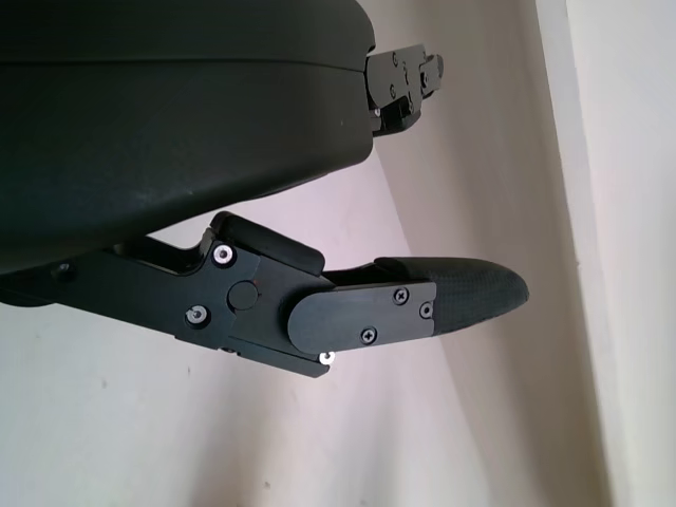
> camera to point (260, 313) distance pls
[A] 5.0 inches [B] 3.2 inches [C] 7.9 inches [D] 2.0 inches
[B]
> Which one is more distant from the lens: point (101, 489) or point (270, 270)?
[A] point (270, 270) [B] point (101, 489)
[B]
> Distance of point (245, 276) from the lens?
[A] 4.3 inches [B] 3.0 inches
[B]
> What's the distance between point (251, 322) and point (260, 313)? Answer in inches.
0.1 inches
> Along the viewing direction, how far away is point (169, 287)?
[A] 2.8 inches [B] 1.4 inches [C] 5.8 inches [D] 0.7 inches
[A]
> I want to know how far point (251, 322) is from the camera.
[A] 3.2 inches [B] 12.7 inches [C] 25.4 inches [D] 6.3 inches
[A]
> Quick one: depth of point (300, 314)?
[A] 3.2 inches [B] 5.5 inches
[A]
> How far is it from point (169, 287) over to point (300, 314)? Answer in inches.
1.0 inches
